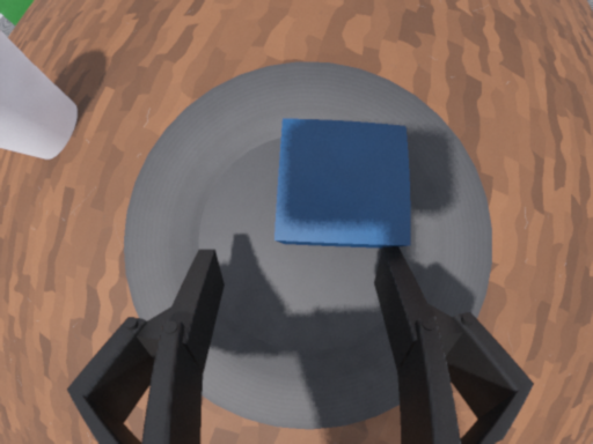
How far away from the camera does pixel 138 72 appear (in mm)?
170

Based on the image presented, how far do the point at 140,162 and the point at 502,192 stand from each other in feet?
0.764

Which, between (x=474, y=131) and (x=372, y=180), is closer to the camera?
(x=372, y=180)

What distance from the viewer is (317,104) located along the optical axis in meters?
0.146

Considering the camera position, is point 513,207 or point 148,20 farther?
point 148,20

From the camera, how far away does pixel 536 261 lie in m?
0.137

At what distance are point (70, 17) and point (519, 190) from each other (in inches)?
19.16

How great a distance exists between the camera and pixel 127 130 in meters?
0.163

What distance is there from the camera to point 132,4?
0.607 ft

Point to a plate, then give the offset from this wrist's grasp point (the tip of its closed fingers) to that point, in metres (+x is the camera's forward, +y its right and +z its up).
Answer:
(295, 297), offset (0.022, -0.001, -0.019)

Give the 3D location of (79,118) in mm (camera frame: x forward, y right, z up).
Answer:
(169, -177, 85)

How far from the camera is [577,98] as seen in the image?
14.8 cm

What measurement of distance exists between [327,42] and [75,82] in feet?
0.727

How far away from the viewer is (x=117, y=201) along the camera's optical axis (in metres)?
0.157

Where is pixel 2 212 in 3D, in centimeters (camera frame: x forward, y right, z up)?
(16.6, -28.9, 1.0)

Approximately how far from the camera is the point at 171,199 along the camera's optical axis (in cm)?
14.4

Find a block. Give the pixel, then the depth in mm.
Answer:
(343, 184), 108 mm

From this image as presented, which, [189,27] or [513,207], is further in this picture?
[189,27]

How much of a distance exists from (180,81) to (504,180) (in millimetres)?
227

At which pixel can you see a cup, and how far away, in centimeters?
(31, 106), 11.7 centimeters
